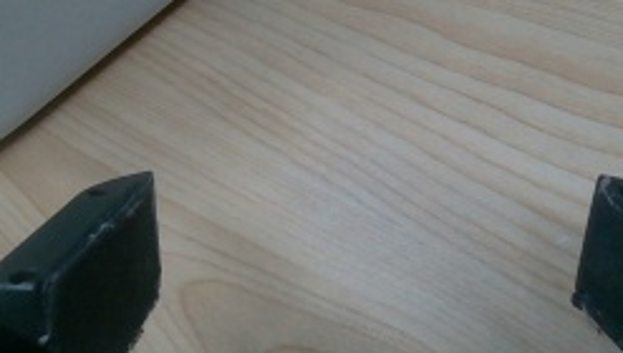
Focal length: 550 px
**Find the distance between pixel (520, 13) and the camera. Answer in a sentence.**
Pixel (520, 13) sits about 0.179 m away.

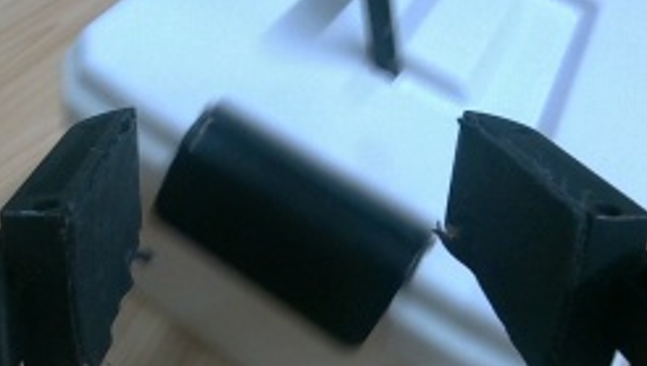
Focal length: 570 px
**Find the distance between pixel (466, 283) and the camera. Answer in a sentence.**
Pixel (466, 283) sits about 0.160 m away.

